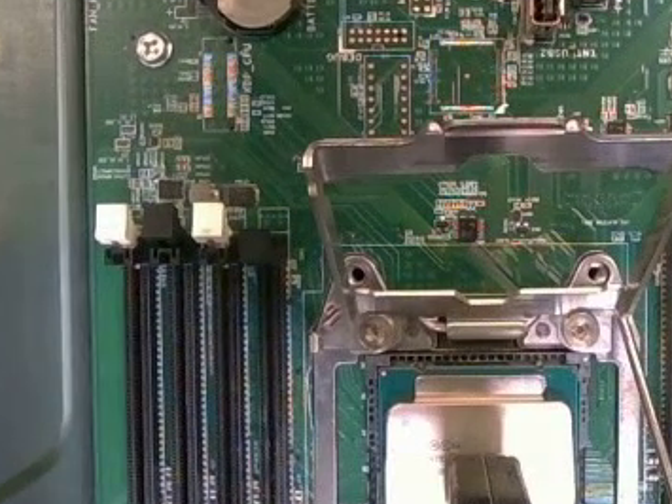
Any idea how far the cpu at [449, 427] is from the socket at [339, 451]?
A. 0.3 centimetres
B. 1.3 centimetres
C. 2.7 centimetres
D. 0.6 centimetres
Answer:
C
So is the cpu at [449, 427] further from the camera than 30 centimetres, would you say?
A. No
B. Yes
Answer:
A
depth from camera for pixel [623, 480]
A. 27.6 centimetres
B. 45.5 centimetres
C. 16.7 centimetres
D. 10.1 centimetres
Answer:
C
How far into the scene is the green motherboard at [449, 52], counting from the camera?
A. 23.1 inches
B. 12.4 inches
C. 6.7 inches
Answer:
C
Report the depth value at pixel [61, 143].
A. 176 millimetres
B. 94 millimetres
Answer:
A
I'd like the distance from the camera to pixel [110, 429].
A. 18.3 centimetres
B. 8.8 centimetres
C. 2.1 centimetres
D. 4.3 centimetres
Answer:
A
